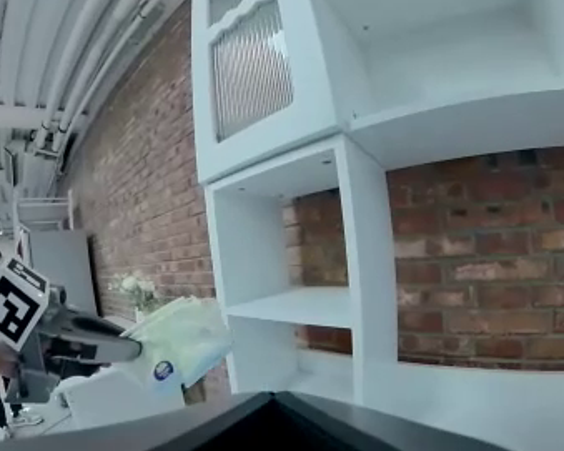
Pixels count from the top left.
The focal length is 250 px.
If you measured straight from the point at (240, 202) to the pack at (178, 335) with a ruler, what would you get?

approx 32.3 cm

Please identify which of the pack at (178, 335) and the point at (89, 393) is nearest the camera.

The nearer one is the pack at (178, 335).

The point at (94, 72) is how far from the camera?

Close to 147.8 cm.

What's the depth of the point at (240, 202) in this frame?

It's about 54.8 cm away.

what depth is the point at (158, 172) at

That's 122.3 cm.

